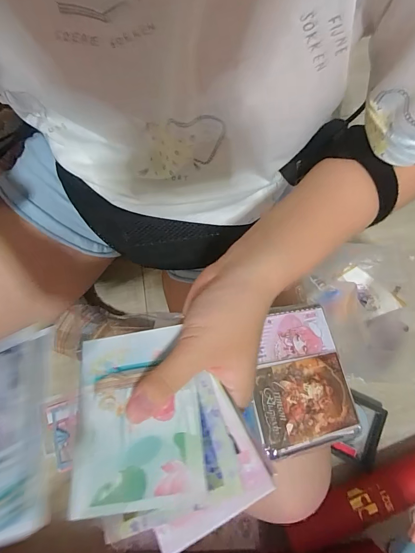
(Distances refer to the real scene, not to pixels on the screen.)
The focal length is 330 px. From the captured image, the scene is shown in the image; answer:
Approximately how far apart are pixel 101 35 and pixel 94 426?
0.829 ft

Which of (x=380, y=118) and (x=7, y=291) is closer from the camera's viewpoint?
(x=380, y=118)

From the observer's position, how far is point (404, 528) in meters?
0.467

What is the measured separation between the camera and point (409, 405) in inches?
19.97

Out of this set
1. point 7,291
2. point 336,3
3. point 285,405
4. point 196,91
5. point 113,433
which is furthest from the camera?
point 7,291

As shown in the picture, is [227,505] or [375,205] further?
[375,205]

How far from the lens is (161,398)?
194mm

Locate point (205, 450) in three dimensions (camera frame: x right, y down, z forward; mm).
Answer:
(-1, 98, 188)

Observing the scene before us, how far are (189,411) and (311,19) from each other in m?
0.220

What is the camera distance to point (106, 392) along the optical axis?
0.698ft

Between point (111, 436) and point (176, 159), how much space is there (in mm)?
215

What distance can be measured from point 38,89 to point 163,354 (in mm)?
225

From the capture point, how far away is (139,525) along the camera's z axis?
175 millimetres

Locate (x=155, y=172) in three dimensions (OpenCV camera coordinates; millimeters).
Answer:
(-47, -94, 303)

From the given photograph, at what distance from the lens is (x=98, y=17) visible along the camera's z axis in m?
0.214

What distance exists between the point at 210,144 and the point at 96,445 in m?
0.240

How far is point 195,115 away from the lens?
245mm

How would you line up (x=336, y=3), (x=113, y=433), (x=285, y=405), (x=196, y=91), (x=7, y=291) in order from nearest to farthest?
(x=336, y=3) < (x=113, y=433) < (x=196, y=91) < (x=285, y=405) < (x=7, y=291)

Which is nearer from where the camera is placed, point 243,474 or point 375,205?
point 243,474

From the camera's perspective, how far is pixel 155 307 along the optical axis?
55.9cm

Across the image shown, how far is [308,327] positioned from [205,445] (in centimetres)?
19.0

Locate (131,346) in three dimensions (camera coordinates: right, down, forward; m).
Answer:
(-0.051, 0.048, 0.227)

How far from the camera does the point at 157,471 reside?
0.610 ft
